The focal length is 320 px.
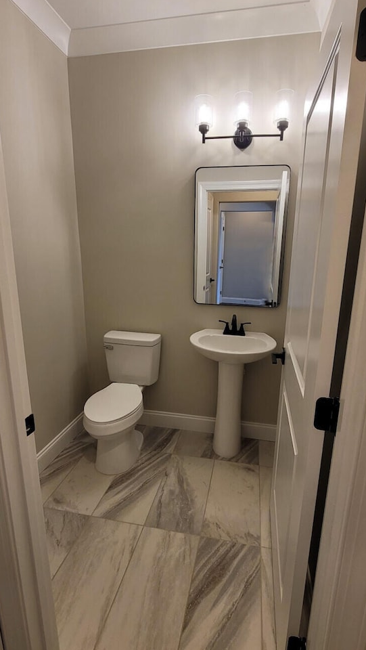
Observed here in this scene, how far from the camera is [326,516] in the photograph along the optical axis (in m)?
0.80

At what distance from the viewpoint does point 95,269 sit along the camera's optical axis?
2.33 meters

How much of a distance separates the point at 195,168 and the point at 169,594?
2214 millimetres

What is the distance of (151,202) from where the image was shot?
213 cm

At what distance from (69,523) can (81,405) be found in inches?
36.6

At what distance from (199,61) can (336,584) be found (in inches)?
96.7

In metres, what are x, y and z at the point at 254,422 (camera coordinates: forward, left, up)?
(2.35, -0.53, -0.71)

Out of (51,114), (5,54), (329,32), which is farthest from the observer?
(51,114)

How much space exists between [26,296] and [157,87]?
149cm

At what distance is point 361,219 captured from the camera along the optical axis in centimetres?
72

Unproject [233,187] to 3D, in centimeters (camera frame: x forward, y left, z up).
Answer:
(199, -31, 86)

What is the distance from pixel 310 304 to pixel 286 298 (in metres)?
1.20

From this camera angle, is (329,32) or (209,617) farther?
(209,617)

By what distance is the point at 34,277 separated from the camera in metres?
1.86

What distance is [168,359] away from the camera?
93.7 inches

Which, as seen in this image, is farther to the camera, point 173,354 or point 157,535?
point 173,354

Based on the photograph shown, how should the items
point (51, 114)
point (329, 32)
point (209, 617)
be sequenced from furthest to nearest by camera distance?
point (51, 114), point (209, 617), point (329, 32)

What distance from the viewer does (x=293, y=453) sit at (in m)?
1.04

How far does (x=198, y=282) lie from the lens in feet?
7.14

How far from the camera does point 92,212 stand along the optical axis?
223 centimetres

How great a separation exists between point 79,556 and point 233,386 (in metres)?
1.19

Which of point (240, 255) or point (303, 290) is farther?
point (240, 255)

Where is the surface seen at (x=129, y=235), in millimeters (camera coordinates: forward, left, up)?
(2210, 365, 613)
